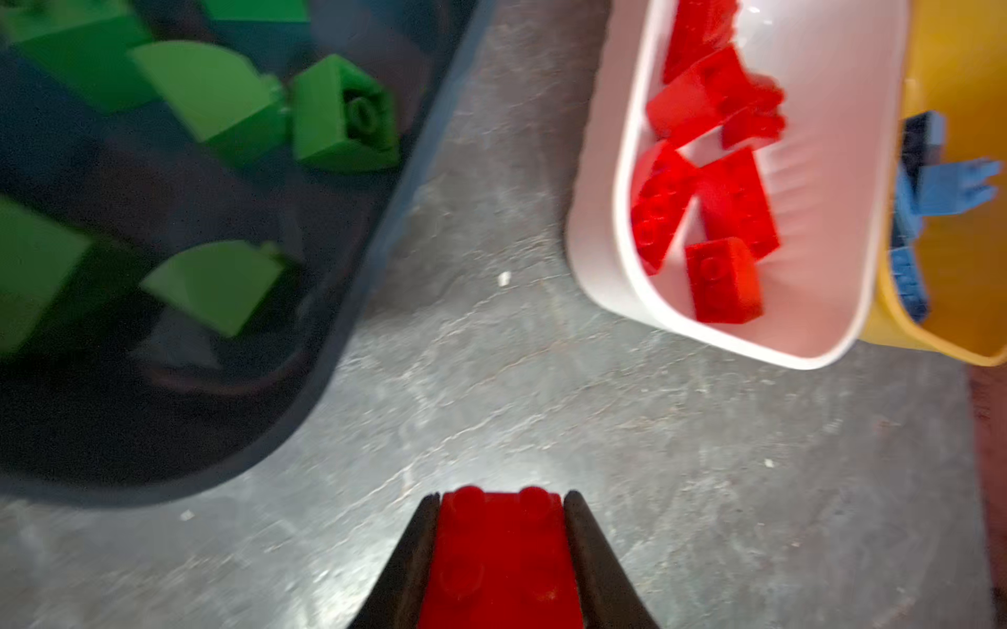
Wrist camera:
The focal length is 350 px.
Query: Can you estimate how wide the green lego @ 344,108 actually is?
A: 4.1 cm B: 8.9 cm
Result: A
Query: What's the camera depth reading for the green lego @ 344,108?
A: 82.9 cm B: 25.8 cm C: 14.4 cm D: 46.3 cm
Result: C
